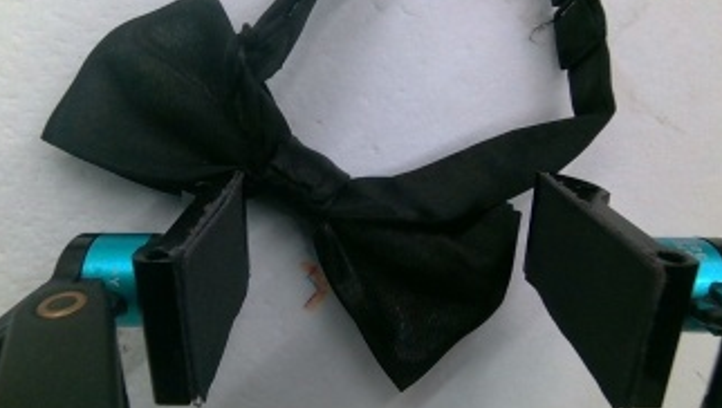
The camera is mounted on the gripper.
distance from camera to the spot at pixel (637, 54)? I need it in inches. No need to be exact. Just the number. 5
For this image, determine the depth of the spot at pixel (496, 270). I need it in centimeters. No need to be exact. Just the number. 9
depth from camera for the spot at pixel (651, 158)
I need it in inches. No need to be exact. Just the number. 5
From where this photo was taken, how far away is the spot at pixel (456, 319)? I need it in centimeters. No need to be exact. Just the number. 10
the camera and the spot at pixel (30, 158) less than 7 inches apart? yes
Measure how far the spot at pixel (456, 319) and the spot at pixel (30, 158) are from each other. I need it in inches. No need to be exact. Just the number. 4
